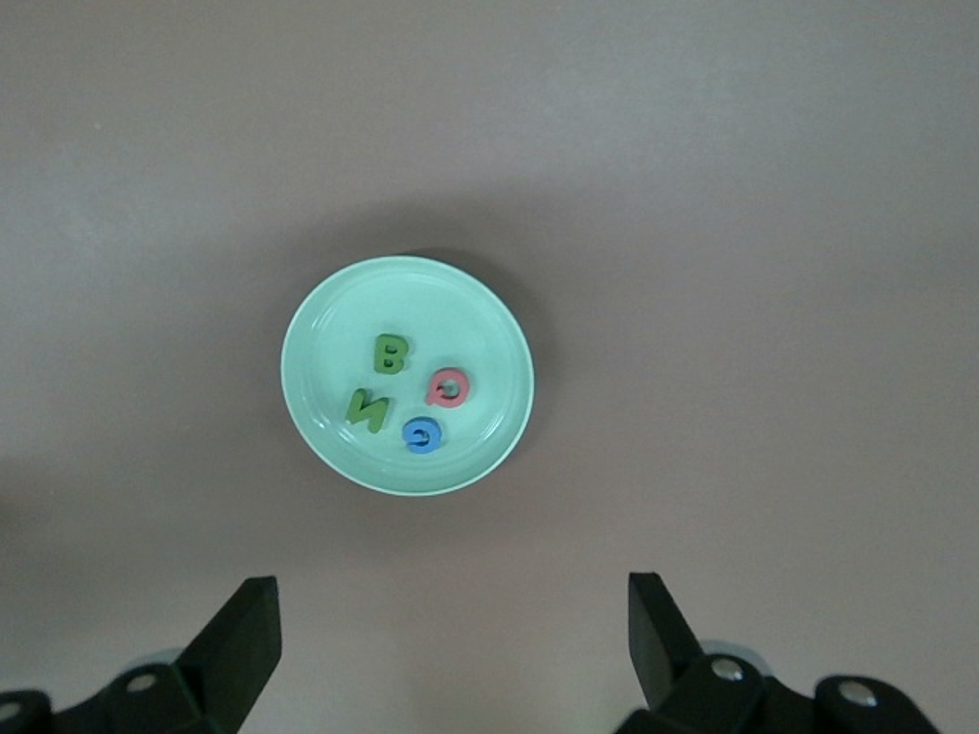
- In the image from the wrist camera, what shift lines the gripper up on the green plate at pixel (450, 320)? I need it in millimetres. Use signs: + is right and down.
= [-20, -63]
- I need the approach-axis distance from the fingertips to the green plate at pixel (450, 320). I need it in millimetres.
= 310
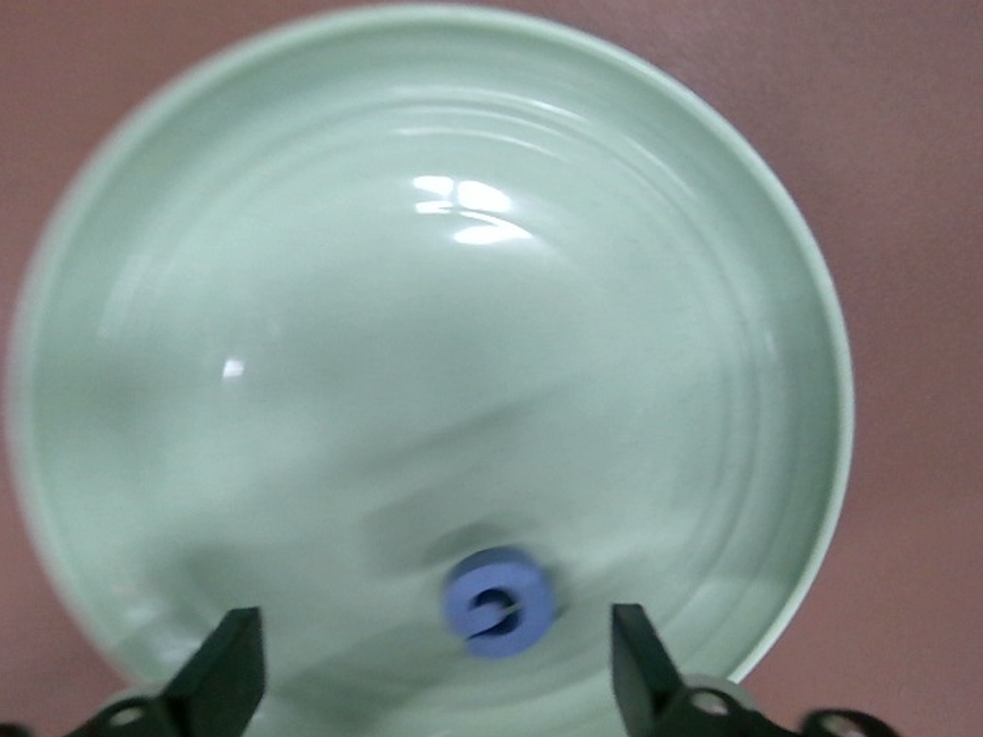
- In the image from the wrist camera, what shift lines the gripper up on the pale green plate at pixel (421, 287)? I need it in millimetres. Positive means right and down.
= [-4, -86]
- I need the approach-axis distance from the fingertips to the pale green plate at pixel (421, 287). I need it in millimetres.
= 6
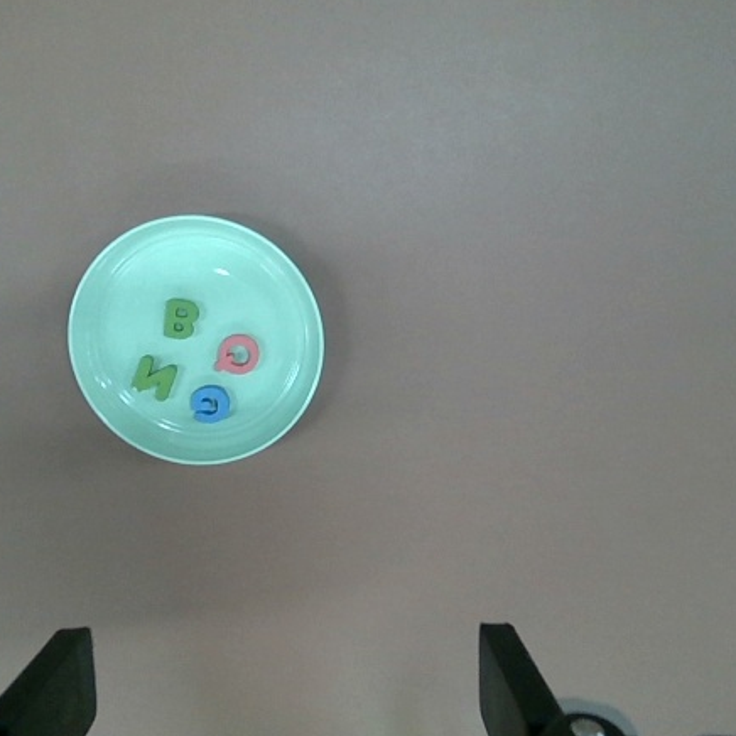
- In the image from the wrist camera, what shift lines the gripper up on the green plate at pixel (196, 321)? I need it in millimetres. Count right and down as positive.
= [-93, -80]
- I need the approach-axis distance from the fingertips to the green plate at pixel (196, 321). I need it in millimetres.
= 376
